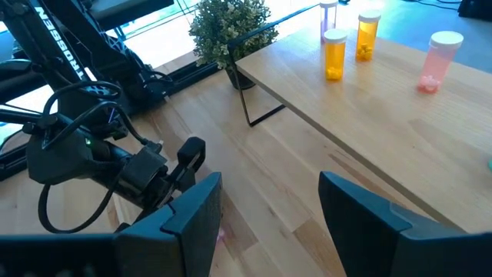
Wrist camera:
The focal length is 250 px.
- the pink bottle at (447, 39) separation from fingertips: 25.4 cm
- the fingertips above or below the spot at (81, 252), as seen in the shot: above
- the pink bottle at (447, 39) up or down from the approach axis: up
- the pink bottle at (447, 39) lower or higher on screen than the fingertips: higher
